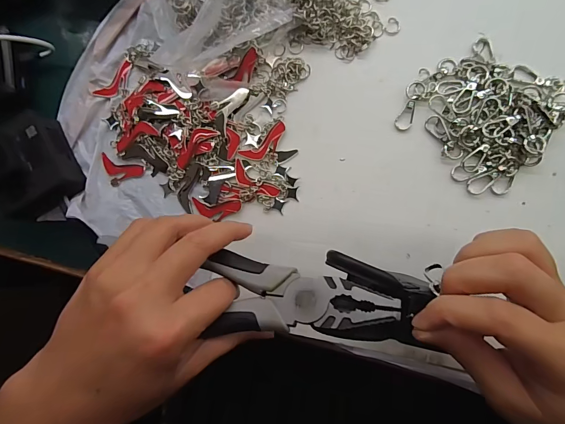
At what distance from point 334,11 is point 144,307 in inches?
10.73

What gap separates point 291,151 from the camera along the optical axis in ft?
0.974

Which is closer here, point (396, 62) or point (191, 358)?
point (191, 358)

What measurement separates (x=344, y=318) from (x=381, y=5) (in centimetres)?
26.0

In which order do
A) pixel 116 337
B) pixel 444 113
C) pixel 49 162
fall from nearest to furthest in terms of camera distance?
pixel 116 337 < pixel 444 113 < pixel 49 162

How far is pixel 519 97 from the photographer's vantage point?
0.851 feet

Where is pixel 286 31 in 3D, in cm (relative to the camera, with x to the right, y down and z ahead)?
(0.3, -15.5, 29.2)

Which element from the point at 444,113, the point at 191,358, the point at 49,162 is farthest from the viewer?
the point at 49,162

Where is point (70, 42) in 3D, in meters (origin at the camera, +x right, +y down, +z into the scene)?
(-0.218, -0.174, 0.352)

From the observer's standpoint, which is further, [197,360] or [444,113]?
[444,113]

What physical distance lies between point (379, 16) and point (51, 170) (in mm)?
314

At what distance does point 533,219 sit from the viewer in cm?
26.4

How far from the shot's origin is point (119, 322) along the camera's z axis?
0.537 ft

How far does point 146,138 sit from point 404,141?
0.228 meters

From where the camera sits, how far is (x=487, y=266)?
0.162m

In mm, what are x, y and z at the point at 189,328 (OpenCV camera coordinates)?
(-47, 59, 172)

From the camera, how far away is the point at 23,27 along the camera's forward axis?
34.1 centimetres

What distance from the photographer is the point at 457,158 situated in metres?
0.272

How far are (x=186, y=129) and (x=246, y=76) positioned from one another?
7.1cm

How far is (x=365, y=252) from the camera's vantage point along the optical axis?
282mm

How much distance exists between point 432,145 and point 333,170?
0.082 metres

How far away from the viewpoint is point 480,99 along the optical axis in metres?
0.264

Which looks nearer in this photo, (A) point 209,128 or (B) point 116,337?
(B) point 116,337
